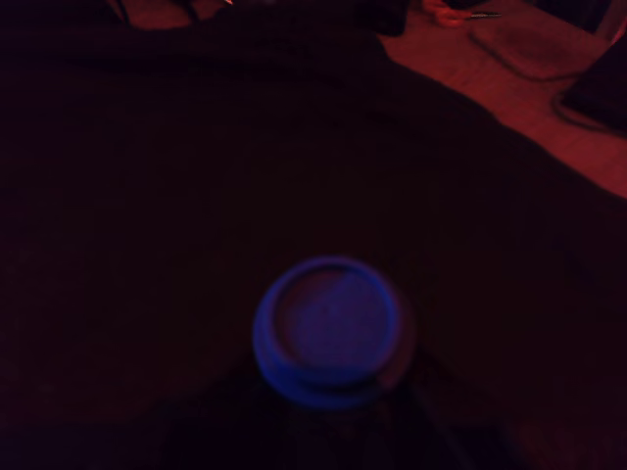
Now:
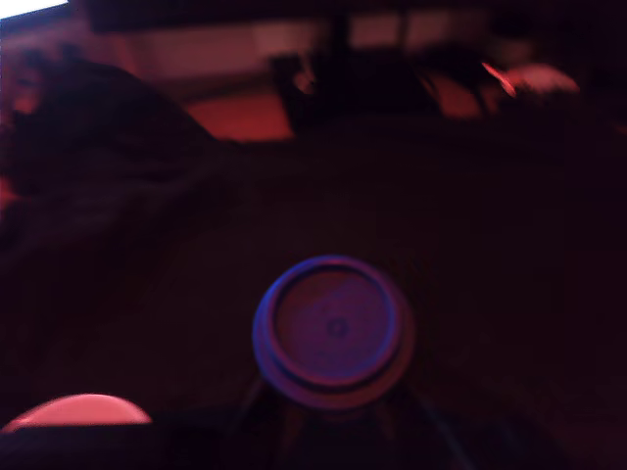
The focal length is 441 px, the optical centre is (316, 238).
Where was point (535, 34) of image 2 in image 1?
out of view
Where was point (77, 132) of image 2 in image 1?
out of view
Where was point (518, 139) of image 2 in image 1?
[228, 48]
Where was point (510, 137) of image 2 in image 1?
[216, 46]
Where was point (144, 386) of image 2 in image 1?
out of view
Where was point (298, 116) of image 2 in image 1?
out of view
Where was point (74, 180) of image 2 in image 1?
out of view
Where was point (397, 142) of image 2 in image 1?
[29, 70]
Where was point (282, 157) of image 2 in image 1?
out of view
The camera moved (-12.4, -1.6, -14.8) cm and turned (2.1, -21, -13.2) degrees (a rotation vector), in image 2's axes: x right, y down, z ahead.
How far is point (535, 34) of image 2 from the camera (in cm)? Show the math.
Same point in image 1: out of view, so can't triangulate
Depth ~ 57.7 cm
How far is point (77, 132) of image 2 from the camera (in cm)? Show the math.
Same point in image 1: out of view, so can't triangulate
Depth ~ 42.2 cm
